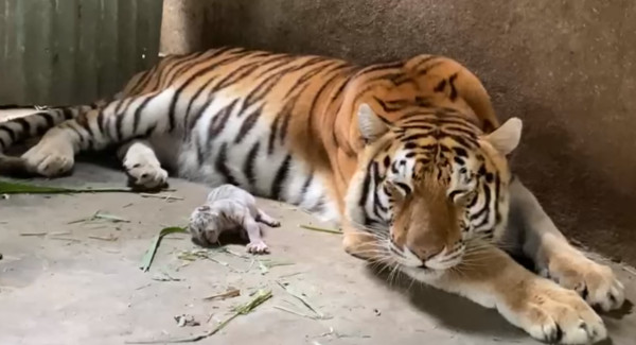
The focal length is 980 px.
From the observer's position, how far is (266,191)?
139 inches

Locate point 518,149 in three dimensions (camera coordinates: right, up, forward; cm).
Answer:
(67, 8, 325)

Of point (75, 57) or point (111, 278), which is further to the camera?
point (75, 57)

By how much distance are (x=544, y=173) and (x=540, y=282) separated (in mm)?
811

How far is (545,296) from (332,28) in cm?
179

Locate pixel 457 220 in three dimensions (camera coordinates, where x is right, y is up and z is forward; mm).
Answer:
(367, -126, 2578)

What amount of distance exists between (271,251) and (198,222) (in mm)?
234

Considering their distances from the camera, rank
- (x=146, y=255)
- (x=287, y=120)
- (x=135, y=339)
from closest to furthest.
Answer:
(x=135, y=339) < (x=146, y=255) < (x=287, y=120)

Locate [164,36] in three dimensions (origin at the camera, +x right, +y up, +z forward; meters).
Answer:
(-0.76, 0.67, 4.84)

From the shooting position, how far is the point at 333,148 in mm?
3234

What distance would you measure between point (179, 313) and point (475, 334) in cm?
73

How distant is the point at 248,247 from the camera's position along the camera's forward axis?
2900 mm

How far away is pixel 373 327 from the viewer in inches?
95.8

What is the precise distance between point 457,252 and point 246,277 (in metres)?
0.59

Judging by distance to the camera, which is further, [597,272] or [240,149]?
[240,149]

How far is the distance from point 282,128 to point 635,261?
1299 mm

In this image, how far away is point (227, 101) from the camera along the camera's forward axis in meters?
3.76

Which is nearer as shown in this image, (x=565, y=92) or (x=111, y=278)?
(x=111, y=278)

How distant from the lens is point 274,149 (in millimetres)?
3535

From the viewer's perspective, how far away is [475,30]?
3.34m

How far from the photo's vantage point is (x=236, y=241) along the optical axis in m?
3.01

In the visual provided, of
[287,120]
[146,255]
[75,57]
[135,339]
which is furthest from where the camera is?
[75,57]

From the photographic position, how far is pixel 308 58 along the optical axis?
3.73 m
